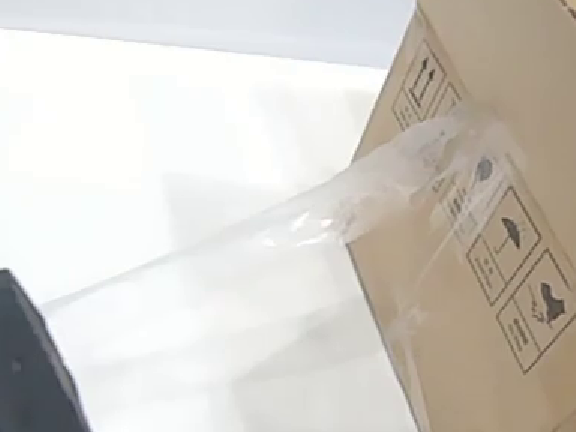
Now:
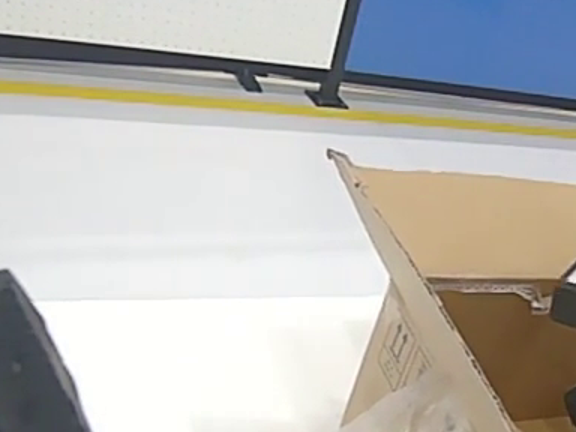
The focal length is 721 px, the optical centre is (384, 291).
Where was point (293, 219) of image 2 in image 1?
[279, 24]
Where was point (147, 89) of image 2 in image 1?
out of view
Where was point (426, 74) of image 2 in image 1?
out of view
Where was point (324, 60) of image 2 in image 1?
out of view
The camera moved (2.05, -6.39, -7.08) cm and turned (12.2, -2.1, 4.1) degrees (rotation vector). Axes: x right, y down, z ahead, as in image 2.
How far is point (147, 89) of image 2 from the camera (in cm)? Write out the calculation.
Same point in image 1: out of view, so can't triangulate
Depth by eye ≈ 242.6 cm
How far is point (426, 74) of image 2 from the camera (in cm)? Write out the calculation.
Same point in image 1: out of view, so can't triangulate
Depth by eye ≈ 288.3 cm
